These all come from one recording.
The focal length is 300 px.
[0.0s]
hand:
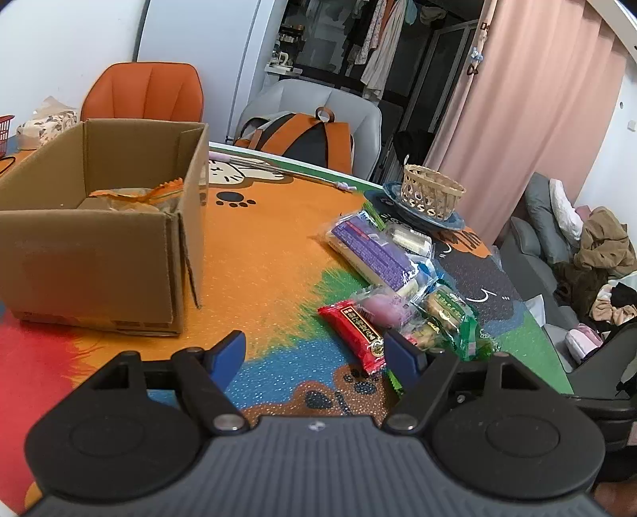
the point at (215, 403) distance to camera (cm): 6.5
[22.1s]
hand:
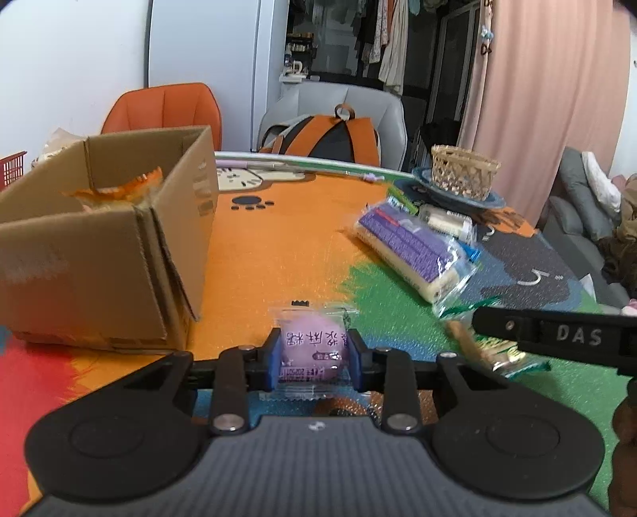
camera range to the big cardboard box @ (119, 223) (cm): 10.2
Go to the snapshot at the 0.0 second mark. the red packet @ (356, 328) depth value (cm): 21.4
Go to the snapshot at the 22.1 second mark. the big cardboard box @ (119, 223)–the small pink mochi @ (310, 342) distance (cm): 10.1
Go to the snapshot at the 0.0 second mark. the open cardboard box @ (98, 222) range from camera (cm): 11.4
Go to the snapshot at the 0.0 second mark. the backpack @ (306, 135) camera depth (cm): 77.9
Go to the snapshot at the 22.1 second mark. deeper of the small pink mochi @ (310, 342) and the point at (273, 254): point at (273, 254)
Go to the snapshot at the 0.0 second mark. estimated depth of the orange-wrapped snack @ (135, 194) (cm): 12.8
